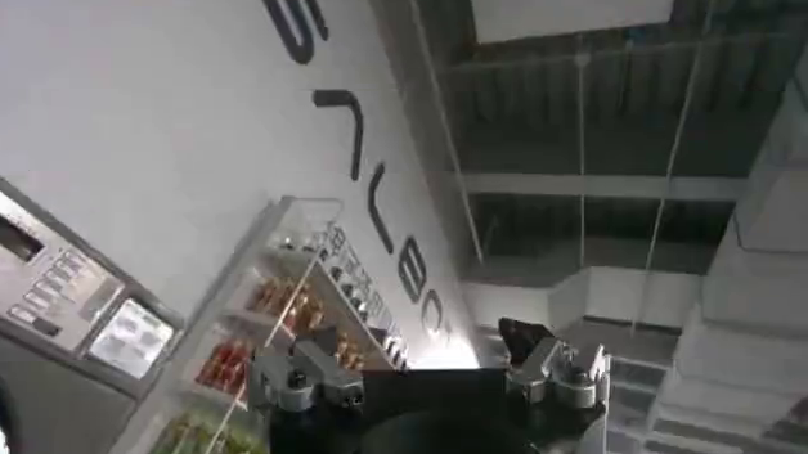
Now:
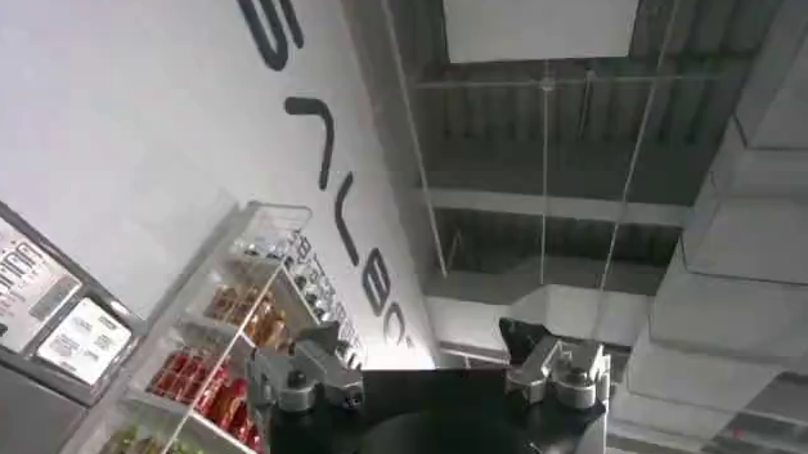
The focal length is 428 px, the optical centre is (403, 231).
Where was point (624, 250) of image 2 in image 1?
[671, 228]
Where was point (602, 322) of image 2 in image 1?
[649, 303]
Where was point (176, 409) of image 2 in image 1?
[224, 399]
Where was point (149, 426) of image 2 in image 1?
[200, 414]
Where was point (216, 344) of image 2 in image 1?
[258, 336]
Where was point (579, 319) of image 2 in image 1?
[624, 301]
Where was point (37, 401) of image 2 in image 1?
[92, 396]
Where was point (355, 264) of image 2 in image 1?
[390, 253]
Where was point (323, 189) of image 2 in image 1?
[355, 180]
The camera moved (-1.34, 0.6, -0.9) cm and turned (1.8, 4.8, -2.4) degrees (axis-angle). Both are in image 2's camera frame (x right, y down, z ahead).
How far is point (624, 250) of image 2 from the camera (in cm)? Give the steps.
Same point in image 1: (671, 228)
Lens distortion: small
With the camera's turn undone = (671, 228) rotated by (-1.8, -4.8, 2.4) degrees = (623, 251)
Shift in x = 623 - 624 = -1 px, too small to triangulate
Depth: about 474.7 cm
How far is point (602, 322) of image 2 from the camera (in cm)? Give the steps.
Same point in image 1: (649, 303)
Lens distortion: small
With the camera's turn undone = (649, 303) rotated by (-1.8, -4.8, 2.4) degrees = (601, 323)
Shift in x = 601 - 602 = -1 px, too small to triangulate
Depth: about 527.9 cm
